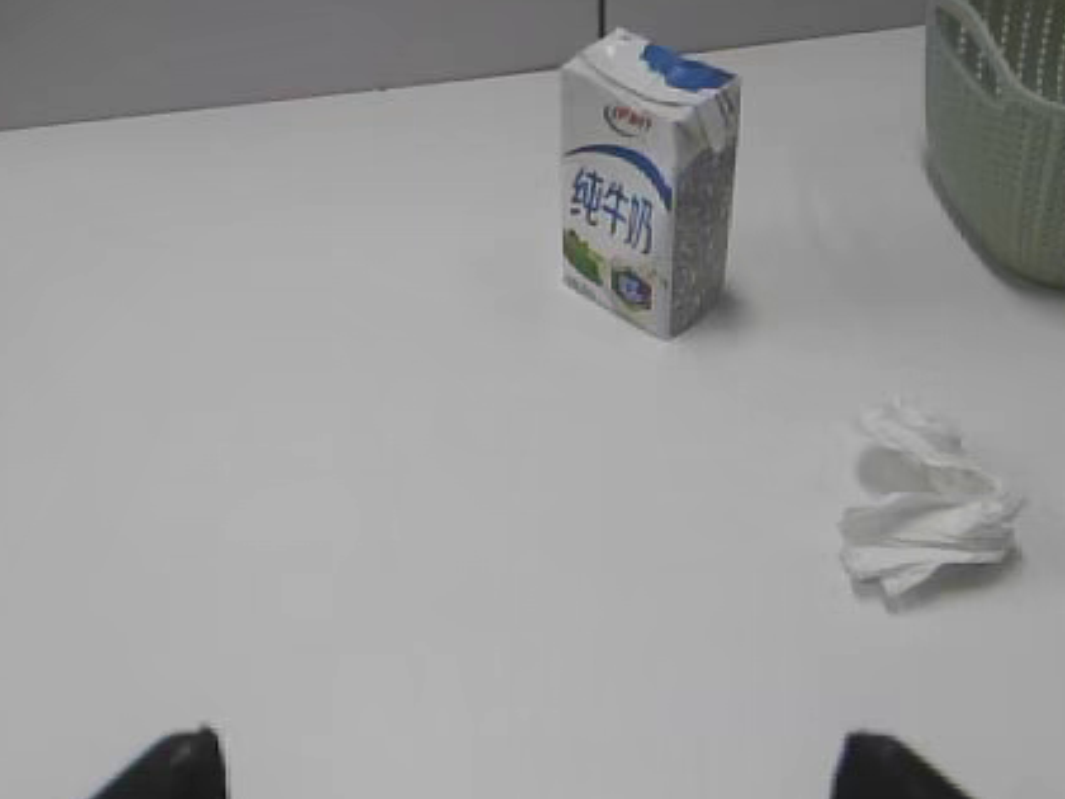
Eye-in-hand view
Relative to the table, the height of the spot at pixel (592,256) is 25 mm.
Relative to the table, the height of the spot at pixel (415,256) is 0 mm.
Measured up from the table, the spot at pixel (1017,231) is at 27 mm.
